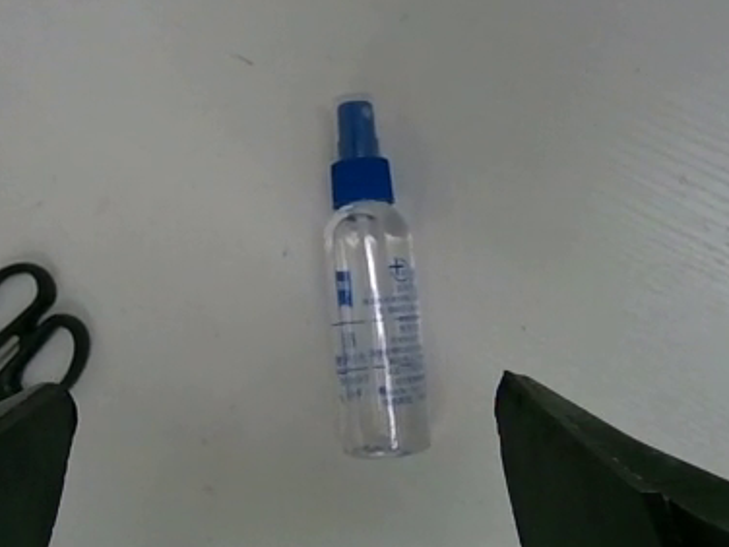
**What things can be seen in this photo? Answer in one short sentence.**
A clear spray bottle with a blue top, part of a pair of black-handled scissors and two dark gripper fingers are seen over a pale surface.

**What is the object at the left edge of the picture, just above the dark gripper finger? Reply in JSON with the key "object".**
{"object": "black-handled scissors"}

**How much distance separates the camera from the blue cap at (361, 183)?**
0.276 meters

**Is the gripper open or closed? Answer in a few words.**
It is open.

